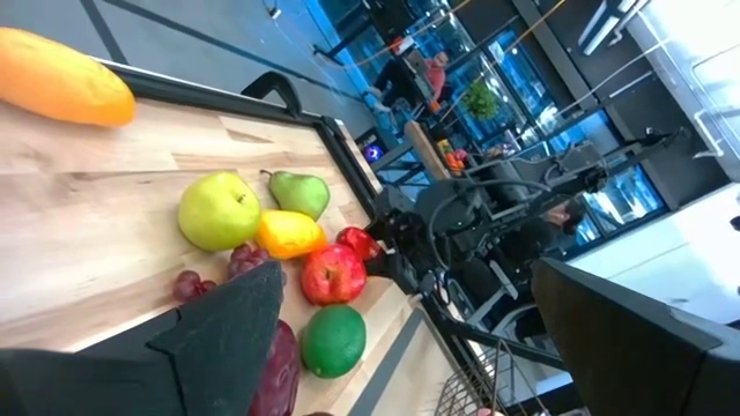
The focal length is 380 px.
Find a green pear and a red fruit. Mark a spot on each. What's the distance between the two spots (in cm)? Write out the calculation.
Green pear: at (298, 191), depth ≈ 51.3 cm
Red fruit: at (332, 275), depth ≈ 45.4 cm
Offset across the image ≈ 11.8 cm
Depth offset = 51.3 - 45.4 = 5.9 cm
Straight-line distance = √(offset across the image² + depth offset²) = √(11.8² + 5.9²) = 13.2 cm
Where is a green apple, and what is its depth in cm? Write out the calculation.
Pixel: (220, 202)
Opposite edges: (219, 172), (219, 250)
Span in pixels = 250 - 172 = 78 px
Physical span ≈ 7.6 cm
Depth = focal length · physical span / span in pixels = 380 · 7.6 / 78 = 37.0 cm
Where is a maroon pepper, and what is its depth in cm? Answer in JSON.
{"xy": [353, 237], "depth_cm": 55.0}
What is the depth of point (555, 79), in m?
4.09
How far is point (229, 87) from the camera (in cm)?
231.9
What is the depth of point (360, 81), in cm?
451.5
